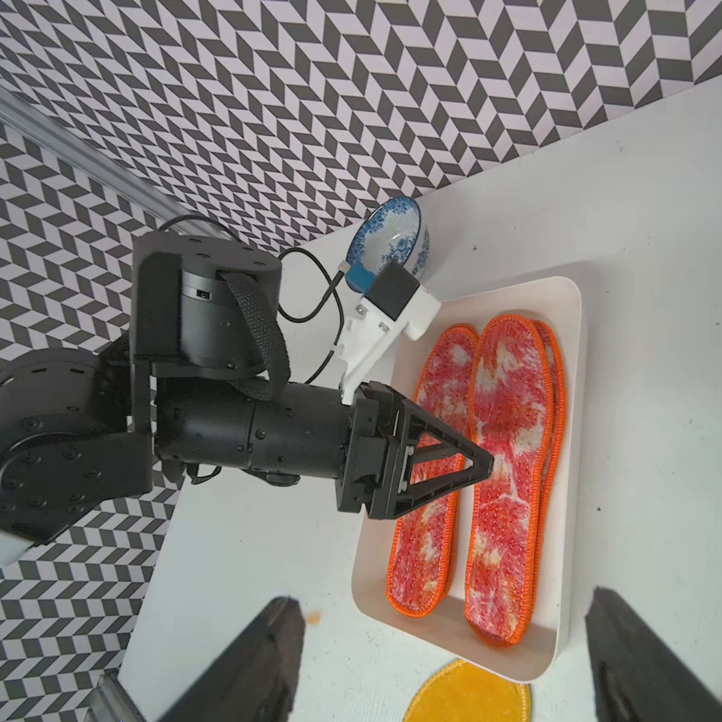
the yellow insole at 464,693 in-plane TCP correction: Right by 35 mm; down by 237 mm.
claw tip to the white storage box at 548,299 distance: 297 mm.
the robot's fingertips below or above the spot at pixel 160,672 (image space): Above.
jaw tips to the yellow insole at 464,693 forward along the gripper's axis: 105 mm.
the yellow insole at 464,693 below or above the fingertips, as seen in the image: Below.
